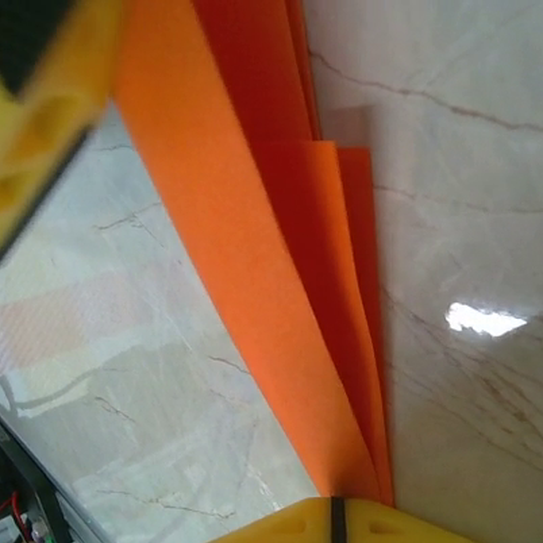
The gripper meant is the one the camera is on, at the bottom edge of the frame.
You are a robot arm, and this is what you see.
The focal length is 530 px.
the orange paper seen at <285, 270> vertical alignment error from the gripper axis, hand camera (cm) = 4.6 up
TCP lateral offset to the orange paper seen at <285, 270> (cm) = 0.8 left
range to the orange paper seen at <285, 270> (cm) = 7.5
